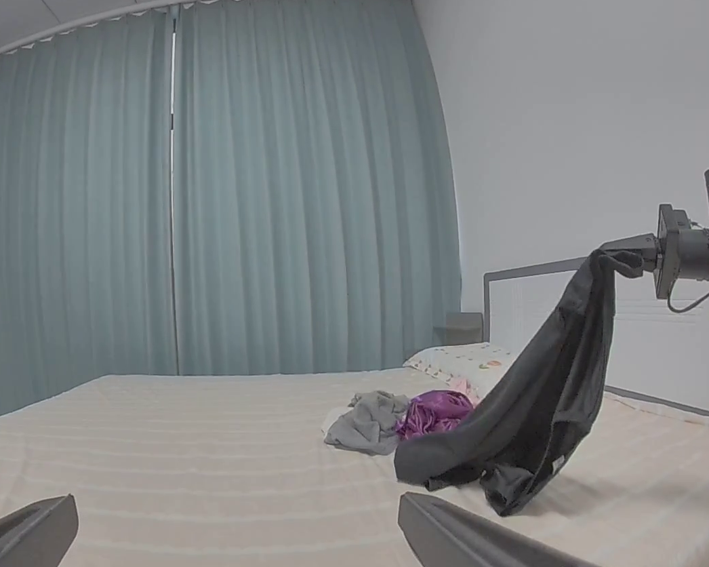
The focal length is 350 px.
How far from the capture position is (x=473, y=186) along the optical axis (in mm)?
2020

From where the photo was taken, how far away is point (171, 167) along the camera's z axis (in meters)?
1.846

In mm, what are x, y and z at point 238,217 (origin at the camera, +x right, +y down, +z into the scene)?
(-637, -387, 1914)

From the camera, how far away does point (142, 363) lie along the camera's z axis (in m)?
1.720

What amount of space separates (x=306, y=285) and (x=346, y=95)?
121.0cm

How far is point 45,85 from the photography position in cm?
167.9

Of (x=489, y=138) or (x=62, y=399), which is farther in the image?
(x=489, y=138)

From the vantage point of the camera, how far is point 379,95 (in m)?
2.177

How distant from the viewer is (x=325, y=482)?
0.546 metres

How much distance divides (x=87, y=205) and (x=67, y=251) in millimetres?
315

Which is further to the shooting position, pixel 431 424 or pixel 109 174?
pixel 109 174

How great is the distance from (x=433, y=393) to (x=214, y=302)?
4.763 feet

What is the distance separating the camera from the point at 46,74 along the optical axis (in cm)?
168.6

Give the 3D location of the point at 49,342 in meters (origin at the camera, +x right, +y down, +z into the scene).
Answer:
(-1.832, 0.321, 1.588)

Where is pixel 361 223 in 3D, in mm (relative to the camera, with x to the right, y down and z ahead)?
(47, -344, 2079)

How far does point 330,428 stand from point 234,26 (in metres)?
2.500

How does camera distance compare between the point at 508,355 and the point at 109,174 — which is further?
the point at 109,174

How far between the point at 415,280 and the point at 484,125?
92.3cm

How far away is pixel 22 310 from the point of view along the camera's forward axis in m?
1.552

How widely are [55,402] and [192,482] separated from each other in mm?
839

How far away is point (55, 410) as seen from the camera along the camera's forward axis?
2.562 feet

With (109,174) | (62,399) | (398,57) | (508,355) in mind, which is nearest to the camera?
(62,399)

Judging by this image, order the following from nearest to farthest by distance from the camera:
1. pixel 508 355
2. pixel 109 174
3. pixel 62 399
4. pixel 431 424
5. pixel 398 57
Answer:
pixel 431 424 → pixel 62 399 → pixel 508 355 → pixel 109 174 → pixel 398 57
